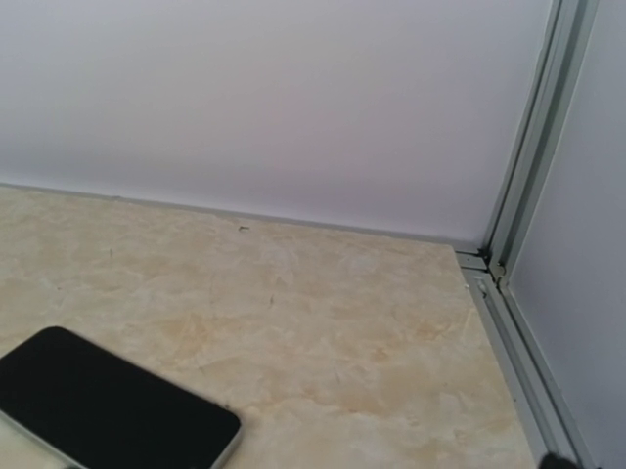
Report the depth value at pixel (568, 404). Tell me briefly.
Its depth is about 32.7 cm.
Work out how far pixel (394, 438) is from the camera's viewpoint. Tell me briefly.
26.3 cm or so.
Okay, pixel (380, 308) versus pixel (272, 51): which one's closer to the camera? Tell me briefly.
Pixel (380, 308).
